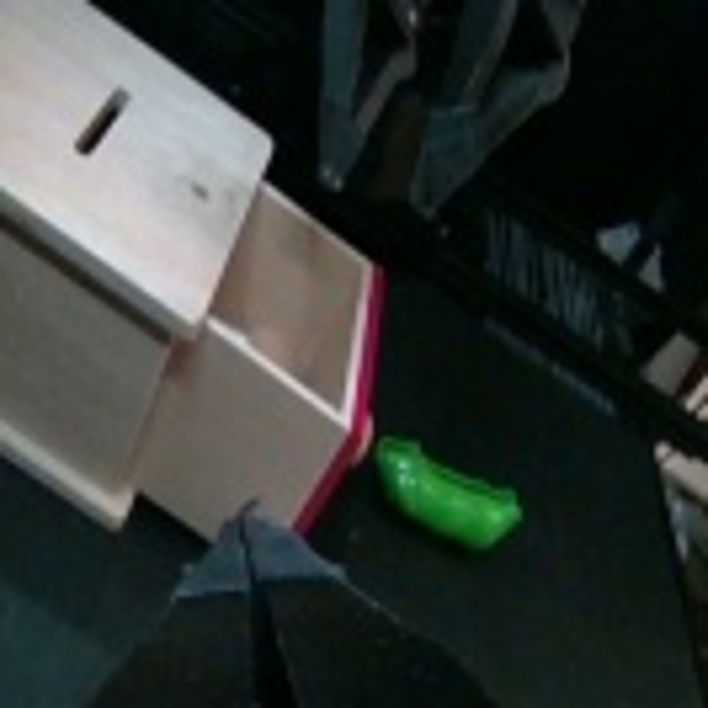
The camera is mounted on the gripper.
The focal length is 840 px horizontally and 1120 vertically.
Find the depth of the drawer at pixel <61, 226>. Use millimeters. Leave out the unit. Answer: 324
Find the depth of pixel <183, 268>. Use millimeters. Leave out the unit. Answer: 348
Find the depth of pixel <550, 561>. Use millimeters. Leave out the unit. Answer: 558
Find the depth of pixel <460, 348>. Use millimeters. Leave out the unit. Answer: 648
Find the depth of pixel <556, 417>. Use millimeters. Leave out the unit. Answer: 663
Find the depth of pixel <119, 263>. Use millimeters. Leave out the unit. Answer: 330
